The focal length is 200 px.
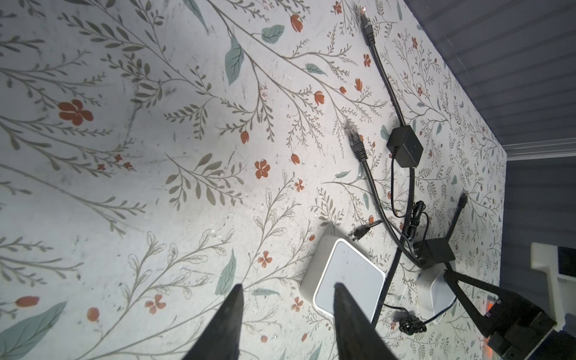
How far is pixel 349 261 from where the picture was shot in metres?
0.222

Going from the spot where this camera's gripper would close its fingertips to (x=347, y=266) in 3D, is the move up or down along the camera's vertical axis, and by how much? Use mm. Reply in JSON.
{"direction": "down", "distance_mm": 37}

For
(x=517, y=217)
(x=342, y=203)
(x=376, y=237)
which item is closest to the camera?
(x=342, y=203)

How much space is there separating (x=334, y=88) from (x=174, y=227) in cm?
21.6

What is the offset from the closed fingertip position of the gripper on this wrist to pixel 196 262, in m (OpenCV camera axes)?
(-0.072, 0.010, 0.065)

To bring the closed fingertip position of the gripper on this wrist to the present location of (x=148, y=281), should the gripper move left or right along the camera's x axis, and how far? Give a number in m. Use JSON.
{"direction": "left", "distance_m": 0.098}

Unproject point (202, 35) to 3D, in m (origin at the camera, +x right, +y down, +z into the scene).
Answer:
(-0.069, -0.109, 0.163)

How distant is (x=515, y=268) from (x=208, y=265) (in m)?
0.890

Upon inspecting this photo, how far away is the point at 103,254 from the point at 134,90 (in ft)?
0.340

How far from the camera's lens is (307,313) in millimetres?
217

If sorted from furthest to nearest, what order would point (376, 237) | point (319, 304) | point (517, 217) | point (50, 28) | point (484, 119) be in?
point (517, 217) > point (484, 119) > point (376, 237) > point (319, 304) > point (50, 28)

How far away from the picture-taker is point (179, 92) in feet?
0.505

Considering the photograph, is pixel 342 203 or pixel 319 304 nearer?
pixel 319 304

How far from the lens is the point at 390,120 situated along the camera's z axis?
30.6 cm

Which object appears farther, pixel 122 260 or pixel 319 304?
pixel 319 304

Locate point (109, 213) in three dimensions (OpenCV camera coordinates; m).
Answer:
(-0.116, 0.020, 0.132)

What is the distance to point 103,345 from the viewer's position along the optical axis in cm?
12.9

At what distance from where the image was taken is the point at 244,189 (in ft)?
0.592

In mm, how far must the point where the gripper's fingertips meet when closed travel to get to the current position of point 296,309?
138

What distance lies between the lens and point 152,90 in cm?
14.5

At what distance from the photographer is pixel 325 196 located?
0.233m

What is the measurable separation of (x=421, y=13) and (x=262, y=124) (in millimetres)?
416

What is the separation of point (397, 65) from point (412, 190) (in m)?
0.188

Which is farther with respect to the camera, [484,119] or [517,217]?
[517,217]

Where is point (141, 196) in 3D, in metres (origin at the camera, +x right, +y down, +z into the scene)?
(-0.102, 0.011, 0.141)

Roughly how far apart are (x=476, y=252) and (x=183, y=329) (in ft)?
2.133

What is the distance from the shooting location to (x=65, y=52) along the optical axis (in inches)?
4.78
